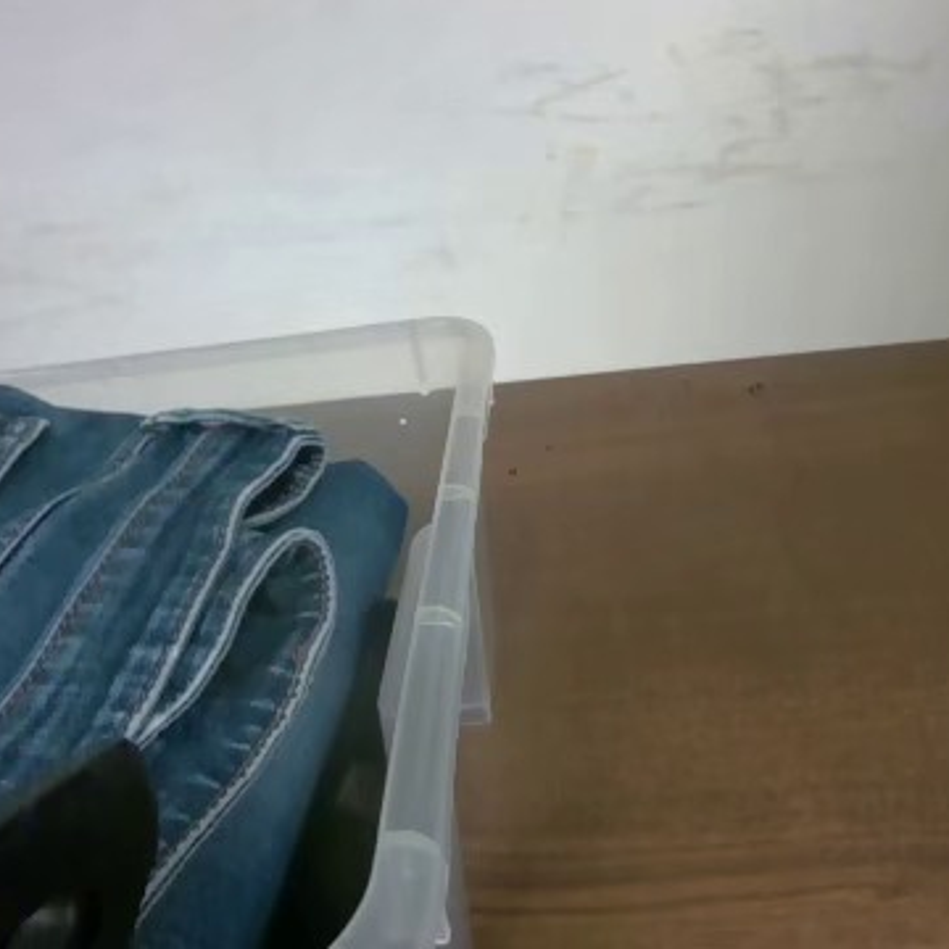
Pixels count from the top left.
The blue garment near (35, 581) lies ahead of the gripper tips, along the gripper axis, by 13.5cm.
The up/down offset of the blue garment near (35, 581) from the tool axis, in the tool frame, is 5.9cm down.
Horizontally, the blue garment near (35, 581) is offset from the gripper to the left.
